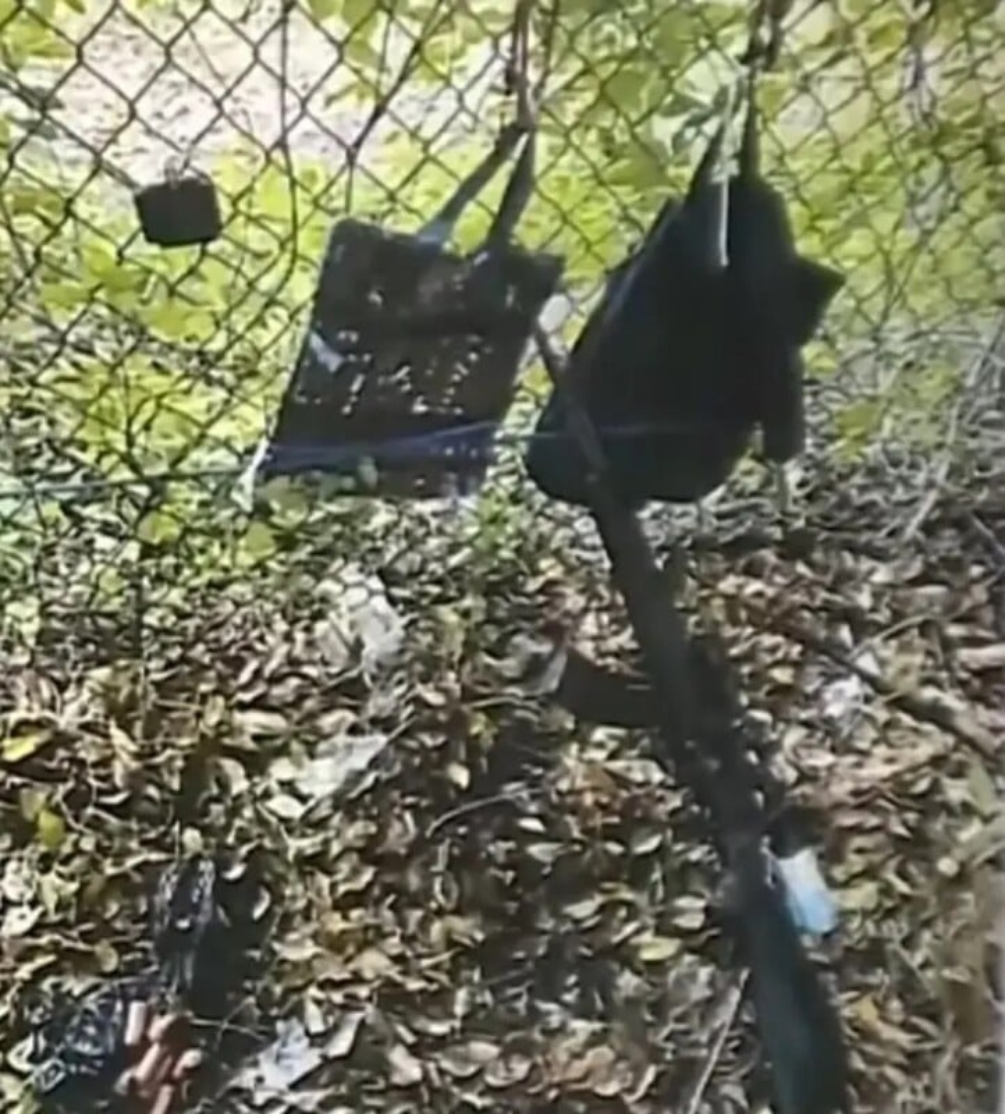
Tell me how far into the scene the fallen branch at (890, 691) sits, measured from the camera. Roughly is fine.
about 275 centimeters
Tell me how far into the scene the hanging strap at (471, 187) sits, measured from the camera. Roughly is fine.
about 256 centimeters
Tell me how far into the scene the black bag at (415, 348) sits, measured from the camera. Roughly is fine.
about 260 centimeters
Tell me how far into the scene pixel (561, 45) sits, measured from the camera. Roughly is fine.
about 254 centimeters
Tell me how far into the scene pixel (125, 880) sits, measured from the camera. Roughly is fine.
about 263 centimeters
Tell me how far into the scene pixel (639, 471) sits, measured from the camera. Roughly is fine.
about 266 centimeters
